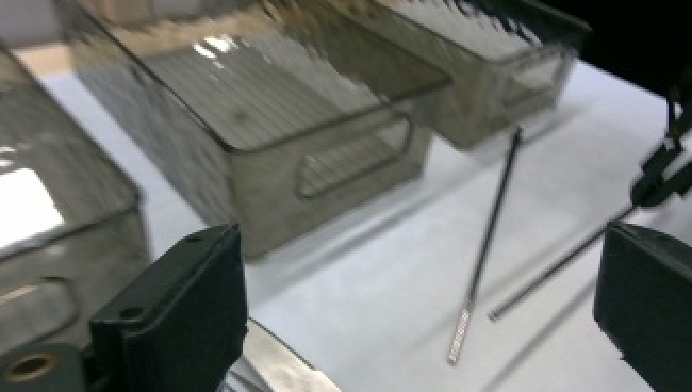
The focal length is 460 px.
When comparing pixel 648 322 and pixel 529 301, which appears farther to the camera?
pixel 529 301

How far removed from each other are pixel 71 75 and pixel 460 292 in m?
0.347

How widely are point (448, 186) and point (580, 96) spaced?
23.6cm

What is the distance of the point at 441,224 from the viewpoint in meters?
0.295

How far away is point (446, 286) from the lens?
0.843ft

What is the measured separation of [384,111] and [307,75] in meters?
0.169

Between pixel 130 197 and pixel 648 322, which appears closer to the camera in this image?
pixel 648 322

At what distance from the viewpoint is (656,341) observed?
75 mm

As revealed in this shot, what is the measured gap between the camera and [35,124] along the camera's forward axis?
0.288 meters

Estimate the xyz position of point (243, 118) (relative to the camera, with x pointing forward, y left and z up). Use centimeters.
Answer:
(36.1, 7.6, 5.9)

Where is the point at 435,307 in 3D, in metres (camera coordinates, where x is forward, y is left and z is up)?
(0.245, -0.049, -0.061)

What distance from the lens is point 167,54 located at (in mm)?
427

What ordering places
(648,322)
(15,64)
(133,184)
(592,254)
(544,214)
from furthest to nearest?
(544,214) > (592,254) > (15,64) > (133,184) > (648,322)

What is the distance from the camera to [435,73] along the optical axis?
0.291 meters

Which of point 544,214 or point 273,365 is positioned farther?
point 544,214

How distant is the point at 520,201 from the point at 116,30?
0.348 metres

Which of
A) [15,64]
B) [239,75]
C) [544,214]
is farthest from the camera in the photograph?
[239,75]

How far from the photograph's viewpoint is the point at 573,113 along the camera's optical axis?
0.433 metres

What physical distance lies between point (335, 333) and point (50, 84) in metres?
0.306

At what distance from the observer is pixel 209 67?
417mm

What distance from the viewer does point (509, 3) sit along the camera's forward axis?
0.441m

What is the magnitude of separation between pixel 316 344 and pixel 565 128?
312 mm

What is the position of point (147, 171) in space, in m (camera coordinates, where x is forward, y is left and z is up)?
(0.308, 0.126, 0.015)
